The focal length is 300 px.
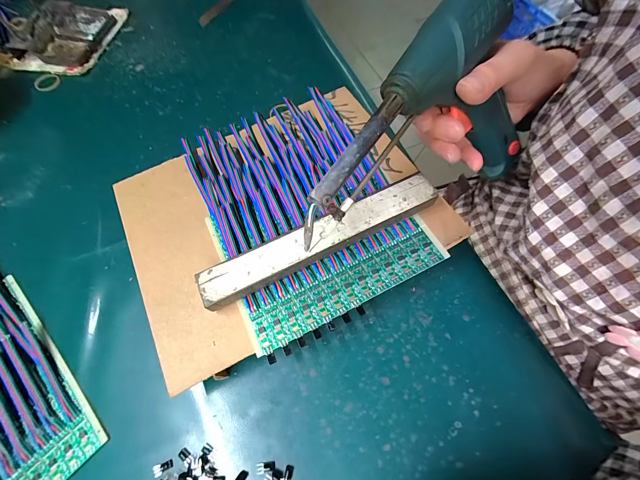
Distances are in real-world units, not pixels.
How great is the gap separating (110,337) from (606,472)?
375 millimetres

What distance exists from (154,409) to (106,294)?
0.116 m

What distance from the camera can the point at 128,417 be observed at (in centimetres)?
23.1

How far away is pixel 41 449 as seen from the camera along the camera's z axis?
0.729 ft

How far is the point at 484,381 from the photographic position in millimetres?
225

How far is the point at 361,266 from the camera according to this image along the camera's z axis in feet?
0.770

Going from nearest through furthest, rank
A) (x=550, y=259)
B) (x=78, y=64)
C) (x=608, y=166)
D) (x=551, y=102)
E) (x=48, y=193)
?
(x=608, y=166)
(x=550, y=259)
(x=551, y=102)
(x=48, y=193)
(x=78, y=64)

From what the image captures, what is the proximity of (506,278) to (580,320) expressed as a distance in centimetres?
7.2

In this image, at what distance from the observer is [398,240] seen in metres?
0.243

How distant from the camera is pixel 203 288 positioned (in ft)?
0.701

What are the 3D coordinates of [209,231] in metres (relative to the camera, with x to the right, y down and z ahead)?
(-0.096, -0.007, 0.256)

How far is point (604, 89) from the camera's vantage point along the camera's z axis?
17.8 centimetres

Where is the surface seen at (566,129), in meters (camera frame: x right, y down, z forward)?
(0.161, -0.072, 0.194)

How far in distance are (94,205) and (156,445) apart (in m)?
0.248

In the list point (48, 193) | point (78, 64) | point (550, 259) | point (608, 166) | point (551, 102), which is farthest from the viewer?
point (78, 64)

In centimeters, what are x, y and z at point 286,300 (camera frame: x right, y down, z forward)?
(-2.6, 4.7, 22.7)

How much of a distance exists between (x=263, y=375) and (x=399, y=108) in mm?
220

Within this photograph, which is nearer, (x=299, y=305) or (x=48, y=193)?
(x=299, y=305)

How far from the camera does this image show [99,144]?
362 mm

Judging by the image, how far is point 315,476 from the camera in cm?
20.7

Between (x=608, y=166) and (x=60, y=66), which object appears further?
(x=60, y=66)

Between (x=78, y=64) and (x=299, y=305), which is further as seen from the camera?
(x=78, y=64)

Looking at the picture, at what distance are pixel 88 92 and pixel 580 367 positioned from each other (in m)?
0.630
